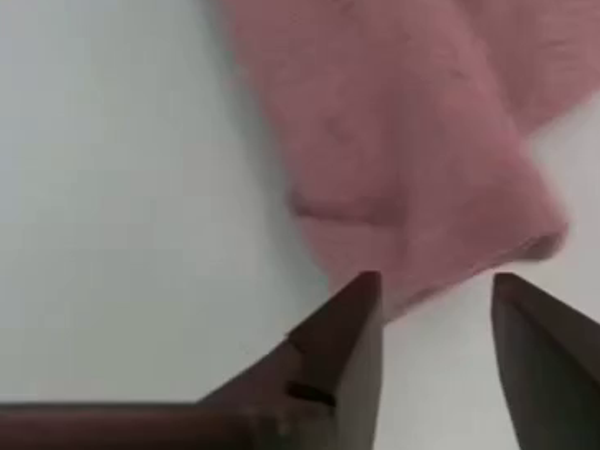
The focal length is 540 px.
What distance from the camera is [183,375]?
214mm

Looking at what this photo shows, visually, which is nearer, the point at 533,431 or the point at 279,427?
the point at 279,427

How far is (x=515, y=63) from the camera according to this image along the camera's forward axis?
8.12 inches

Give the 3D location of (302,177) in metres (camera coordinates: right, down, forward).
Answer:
(0.002, -0.018, 0.205)

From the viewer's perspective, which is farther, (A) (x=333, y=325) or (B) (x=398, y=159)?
(B) (x=398, y=159)

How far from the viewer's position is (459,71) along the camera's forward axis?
18.9cm

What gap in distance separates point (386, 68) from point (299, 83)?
3.4cm

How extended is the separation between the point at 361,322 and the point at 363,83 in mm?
138

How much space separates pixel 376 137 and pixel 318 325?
0.129 meters

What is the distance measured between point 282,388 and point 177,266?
163 mm

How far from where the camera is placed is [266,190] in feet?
0.741

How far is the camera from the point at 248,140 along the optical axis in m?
0.228

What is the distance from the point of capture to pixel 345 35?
0.201 m

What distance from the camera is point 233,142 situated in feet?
0.746

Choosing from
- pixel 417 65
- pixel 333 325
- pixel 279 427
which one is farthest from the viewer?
pixel 417 65

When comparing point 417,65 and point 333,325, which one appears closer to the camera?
point 333,325

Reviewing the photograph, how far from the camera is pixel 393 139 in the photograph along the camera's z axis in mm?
194

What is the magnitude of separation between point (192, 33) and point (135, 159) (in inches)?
2.30

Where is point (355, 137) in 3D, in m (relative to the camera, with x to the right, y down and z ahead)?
(0.021, -0.033, 0.199)

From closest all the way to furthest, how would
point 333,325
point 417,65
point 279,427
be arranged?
point 279,427 < point 333,325 < point 417,65

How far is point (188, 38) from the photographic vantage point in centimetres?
23.1

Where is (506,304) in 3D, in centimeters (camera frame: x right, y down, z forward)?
(3.6, 1.4, 9.0)

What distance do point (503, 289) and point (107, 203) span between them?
0.555 ft
